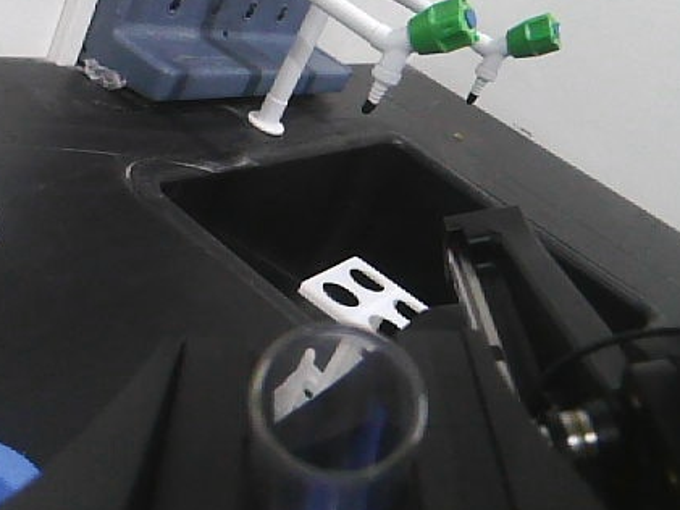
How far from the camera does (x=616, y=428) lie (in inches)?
5.33

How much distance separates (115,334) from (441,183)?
2.097 ft

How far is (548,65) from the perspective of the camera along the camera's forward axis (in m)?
1.370

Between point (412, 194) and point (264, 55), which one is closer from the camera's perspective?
point (264, 55)

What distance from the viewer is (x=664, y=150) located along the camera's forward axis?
132.0 centimetres

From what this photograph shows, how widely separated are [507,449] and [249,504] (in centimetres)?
2.9

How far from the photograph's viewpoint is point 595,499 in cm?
8.3

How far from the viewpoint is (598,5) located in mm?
1308

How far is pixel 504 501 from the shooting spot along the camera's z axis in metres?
0.083

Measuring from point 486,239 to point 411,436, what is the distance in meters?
0.111

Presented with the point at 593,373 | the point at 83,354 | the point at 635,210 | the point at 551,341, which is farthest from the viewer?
the point at 635,210

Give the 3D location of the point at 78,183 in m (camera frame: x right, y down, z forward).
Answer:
(-0.204, -0.056, 0.615)

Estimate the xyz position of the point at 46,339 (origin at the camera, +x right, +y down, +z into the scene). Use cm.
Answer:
(-16.9, 4.8, 46.1)

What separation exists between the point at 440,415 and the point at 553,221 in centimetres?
104.6

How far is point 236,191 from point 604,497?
0.622m

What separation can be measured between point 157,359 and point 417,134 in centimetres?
106.1

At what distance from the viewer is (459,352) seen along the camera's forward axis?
0.349 ft

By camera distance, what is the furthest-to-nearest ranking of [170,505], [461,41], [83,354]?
[461,41] → [83,354] → [170,505]

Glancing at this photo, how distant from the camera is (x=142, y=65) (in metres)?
0.760

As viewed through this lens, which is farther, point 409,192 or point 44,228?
point 409,192

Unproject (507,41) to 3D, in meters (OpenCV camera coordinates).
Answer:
(0.181, -0.230, 0.842)

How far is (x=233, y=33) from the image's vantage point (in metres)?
0.945

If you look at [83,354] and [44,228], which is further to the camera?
[44,228]
